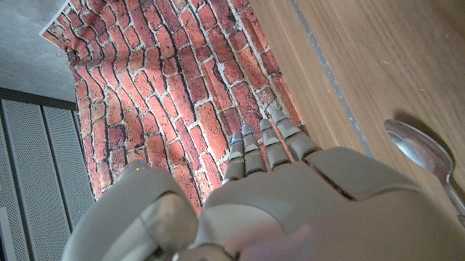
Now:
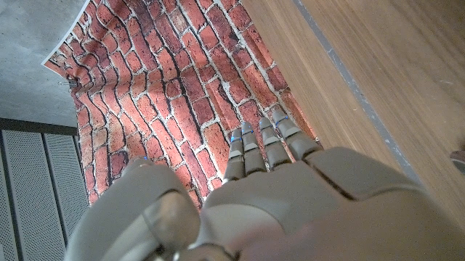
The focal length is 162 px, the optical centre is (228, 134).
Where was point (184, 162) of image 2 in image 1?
[178, 138]
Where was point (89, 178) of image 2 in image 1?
[87, 148]
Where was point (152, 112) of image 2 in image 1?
[149, 89]
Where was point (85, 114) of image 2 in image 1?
[84, 87]
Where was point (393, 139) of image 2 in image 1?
[354, 116]
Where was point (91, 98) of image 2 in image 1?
[89, 72]
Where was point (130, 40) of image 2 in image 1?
[129, 15]
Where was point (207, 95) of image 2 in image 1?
[202, 74]
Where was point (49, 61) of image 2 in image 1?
[47, 31]
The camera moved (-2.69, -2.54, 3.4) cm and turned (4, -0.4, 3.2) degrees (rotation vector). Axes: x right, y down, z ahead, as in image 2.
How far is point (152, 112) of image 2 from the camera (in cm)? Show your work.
Match in image 1: (149, 89)
Lens distortion: small
Corrected for the turn = (149, 89) rotated by (-4, 0.4, -3.2) degrees = (150, 105)
Shift in y = 105 − 112 = -7 px, too small to triangulate
Depth by eye ≈ 61.5 cm
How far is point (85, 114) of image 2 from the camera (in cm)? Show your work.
Match in image 1: (84, 87)
Lens distortion: small
Corrected for the turn = (84, 87) rotated by (-4, 0.4, -3.2) degrees = (86, 107)
Shift in y = 107 − 114 = -7 px, too small to triangulate
Depth by eye ≈ 75.8 cm
